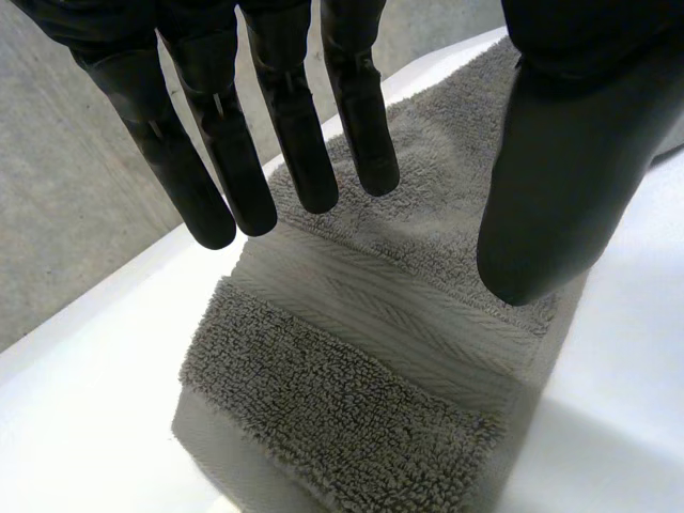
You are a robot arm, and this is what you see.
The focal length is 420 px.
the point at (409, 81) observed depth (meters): 0.787
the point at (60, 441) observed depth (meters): 0.270
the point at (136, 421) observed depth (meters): 0.245
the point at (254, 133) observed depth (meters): 0.721
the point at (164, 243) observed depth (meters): 0.602
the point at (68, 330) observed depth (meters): 0.466
